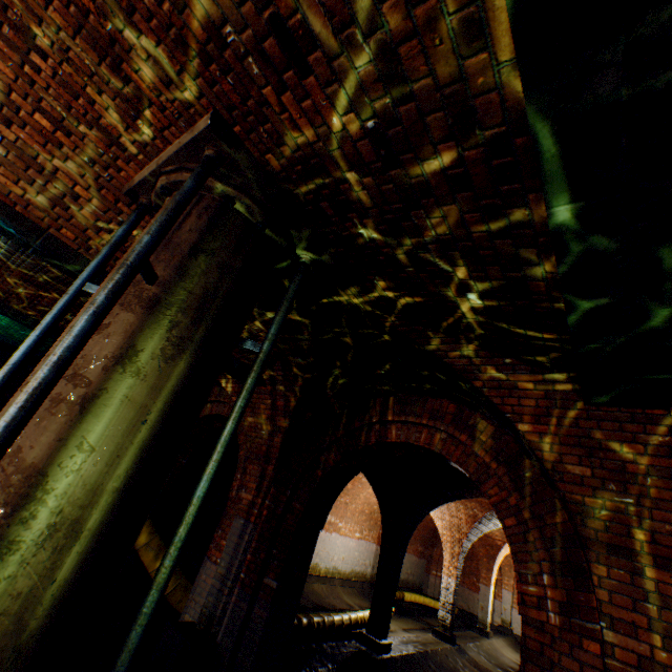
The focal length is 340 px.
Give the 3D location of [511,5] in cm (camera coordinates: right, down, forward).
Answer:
(56, -105, 107)

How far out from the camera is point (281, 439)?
5.79m

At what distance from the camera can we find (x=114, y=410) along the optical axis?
1.87 meters

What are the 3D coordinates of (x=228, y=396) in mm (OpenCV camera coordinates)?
(-2578, 1446, 8047)

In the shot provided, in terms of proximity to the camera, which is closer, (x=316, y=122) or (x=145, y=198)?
(x=316, y=122)

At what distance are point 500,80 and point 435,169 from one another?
53 centimetres

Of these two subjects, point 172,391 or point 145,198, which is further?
point 145,198

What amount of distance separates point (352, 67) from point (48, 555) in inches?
108

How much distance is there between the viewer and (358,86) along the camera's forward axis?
1678 mm

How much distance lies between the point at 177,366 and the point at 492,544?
18559 mm

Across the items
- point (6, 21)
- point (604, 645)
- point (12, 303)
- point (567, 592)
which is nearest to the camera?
point (6, 21)

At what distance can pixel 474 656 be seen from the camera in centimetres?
1159

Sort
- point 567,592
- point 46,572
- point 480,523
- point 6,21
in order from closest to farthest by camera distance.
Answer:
point 46,572 < point 6,21 < point 567,592 < point 480,523

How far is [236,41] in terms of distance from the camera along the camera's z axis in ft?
5.80

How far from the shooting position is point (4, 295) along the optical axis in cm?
673

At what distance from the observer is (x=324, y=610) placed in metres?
11.9

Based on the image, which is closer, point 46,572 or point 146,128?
point 46,572

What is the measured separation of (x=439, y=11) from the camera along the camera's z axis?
4.18 feet

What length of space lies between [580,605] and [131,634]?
366 cm

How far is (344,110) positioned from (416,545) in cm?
2377

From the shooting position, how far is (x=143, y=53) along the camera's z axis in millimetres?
2029

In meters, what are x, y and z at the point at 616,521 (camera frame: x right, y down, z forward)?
(2.52, 1.67, 3.02)

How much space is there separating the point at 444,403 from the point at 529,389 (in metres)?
1.64
